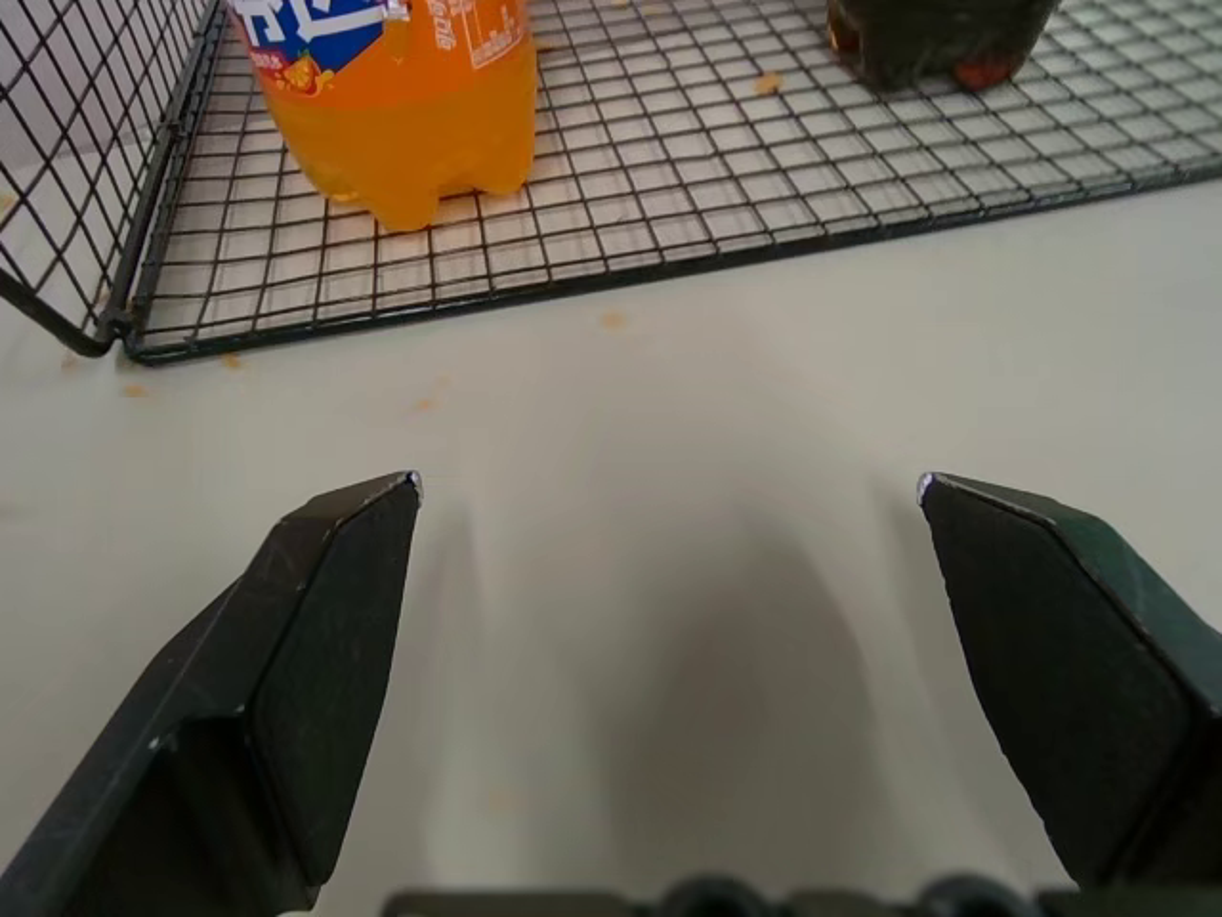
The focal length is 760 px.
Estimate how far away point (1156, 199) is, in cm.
17.7
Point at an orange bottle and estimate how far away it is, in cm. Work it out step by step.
Location: (400, 94)
Opposite edges: (273, 115), (533, 115)
Size in pixels = 533 - 273 = 260 px
Actual size: about 5.8 cm
Depth = focal length * actual size / size in pixels = 760 * 5.8 / 260 = 17.0 cm
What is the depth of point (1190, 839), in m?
0.060
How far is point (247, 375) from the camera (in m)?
0.157
